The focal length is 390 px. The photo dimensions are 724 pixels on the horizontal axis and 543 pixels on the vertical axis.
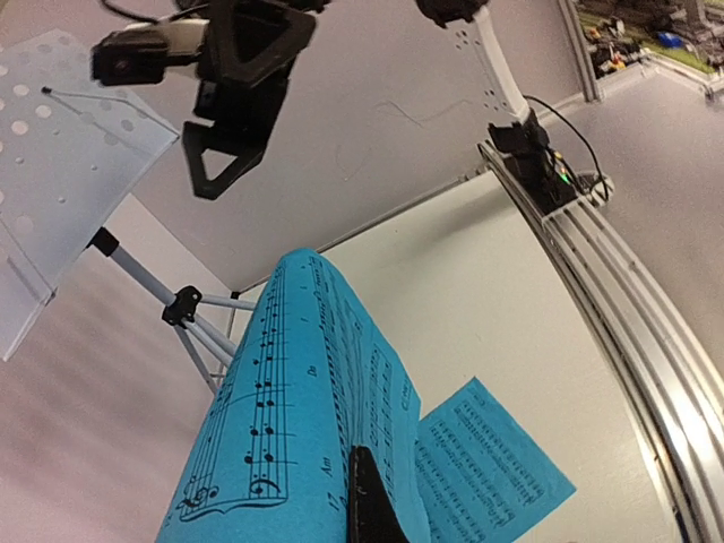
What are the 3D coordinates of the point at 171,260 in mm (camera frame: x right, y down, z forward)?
(-438, -10, 870)

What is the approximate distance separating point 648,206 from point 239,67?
2.020ft

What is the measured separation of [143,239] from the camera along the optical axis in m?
0.808

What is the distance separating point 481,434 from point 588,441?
0.449 feet

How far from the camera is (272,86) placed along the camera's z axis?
0.246 m

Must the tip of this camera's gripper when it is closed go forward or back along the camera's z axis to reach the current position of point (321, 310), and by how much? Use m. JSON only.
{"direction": "forward", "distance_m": 0.038}

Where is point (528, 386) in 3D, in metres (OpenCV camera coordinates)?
(0.228, 0.156, 0.443)

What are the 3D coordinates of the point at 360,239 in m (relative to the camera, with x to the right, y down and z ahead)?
(0.020, -0.058, 0.868)

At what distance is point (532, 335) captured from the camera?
0.488 meters

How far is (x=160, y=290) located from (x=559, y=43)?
0.887 m

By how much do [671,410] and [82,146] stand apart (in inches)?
28.70

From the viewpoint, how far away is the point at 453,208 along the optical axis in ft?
2.517

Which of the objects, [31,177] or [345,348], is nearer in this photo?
[345,348]

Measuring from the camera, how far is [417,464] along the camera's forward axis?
1.483ft

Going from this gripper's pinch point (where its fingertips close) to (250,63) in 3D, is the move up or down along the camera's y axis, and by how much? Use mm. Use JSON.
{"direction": "up", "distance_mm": 154}

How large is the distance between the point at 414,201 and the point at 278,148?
331 millimetres

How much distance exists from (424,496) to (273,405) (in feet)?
1.424

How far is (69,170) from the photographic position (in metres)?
0.329

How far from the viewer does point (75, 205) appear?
1.062ft

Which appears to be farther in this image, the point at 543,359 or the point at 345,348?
the point at 543,359

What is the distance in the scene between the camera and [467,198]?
2.505ft

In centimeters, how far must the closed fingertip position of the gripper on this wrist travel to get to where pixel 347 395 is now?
2.1

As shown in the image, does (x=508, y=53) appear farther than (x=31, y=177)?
Yes

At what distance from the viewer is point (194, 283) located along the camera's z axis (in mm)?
918

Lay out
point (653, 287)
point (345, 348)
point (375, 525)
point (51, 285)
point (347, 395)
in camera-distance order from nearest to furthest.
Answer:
point (375, 525), point (347, 395), point (345, 348), point (51, 285), point (653, 287)

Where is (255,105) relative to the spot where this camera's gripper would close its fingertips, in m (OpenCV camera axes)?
(-0.070, -0.168, 0.165)

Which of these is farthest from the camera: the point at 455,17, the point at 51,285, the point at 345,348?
the point at 455,17
